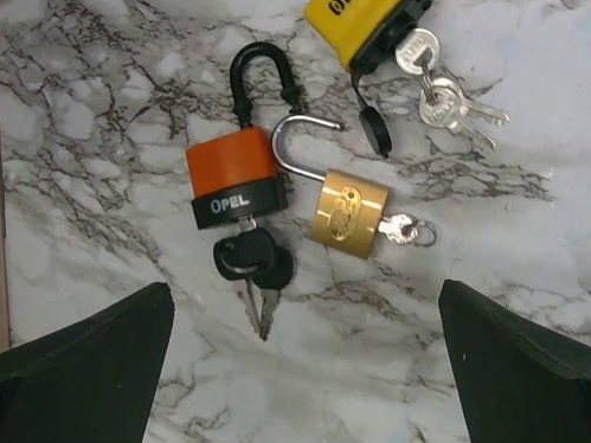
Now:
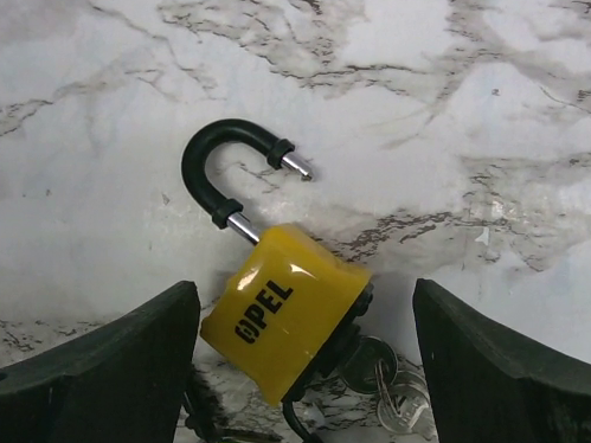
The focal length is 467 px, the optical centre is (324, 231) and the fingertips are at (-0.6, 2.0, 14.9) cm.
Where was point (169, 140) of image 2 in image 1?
out of view
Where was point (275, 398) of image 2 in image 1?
[348, 57]
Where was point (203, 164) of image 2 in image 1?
out of view
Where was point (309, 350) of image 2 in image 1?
[378, 18]
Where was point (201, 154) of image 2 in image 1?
out of view
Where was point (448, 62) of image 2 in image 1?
out of view
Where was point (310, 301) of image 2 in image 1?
out of view
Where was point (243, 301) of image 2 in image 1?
out of view
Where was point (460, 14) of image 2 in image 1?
out of view
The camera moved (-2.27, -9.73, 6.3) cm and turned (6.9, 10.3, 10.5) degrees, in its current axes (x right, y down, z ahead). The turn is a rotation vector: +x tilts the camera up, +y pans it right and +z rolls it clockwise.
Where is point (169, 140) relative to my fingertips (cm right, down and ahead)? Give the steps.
Same point in image 1: out of view, so can't triangulate
Estimated depth ≈ 16.4 cm
Right of the camera = (x - centre x) · depth / focal length = (169 - 324) · 16.4 / 467 = -5.4 cm
Down from the camera = (y - centre y) · depth / focal length = (140 - 231) · 16.4 / 467 = -3.2 cm
Offset = (right, down, depth) - fingertips = (-5.4, -3.2, 16.4) - (-0.6, 2.0, 14.9) = (-4.8, -5.2, 1.5) cm
Would the fingertips close on that exact spot? no
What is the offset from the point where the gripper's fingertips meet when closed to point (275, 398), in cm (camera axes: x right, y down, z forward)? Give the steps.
Same point in image 1: (348, 57)
Lens distortion: small
Corrected for the turn = (348, 57) rotated by (-6.9, -10.3, -10.5) degrees = (238, 123)
Shift in y = 123 - 398 = -275 px
Pixels from centre = 123 - 231 = -108 px
Depth = (focal length · move down - pixels from centre · move ahead) / shift = (467 · (-9.73) - (-108) · 6.3) / (-275) = (-4543.91 - (-680.4)) / (-275) = -3863.51 / (-275) = 14.0 cm
Right of the camera = (x - centre x) · depth / focal length = (275 - 324) · 14.0 / 467 = -1.5 cm
Down from the camera = (y - centre y) · depth / focal length = (398 - 231) · 14.0 / 467 = 5.0 cm
Offset = (right, down, depth) - fingertips = (-1.5, 5.0, 14.0) - (-0.6, 2.0, 14.9) = (-0.9, 3.0, -0.9) cm
Would the fingertips close on that exact spot? maybe
